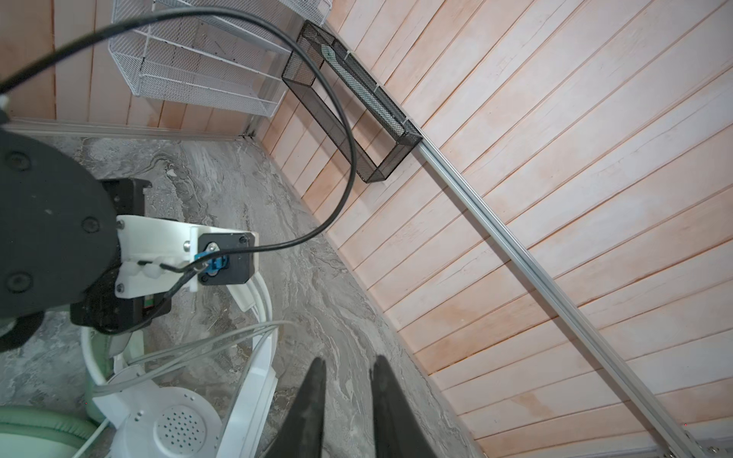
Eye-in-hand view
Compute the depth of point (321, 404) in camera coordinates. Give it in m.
0.072
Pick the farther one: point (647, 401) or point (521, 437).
point (521, 437)
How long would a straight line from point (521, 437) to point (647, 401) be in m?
0.278
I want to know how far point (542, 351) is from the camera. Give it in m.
0.576
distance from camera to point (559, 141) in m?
0.496
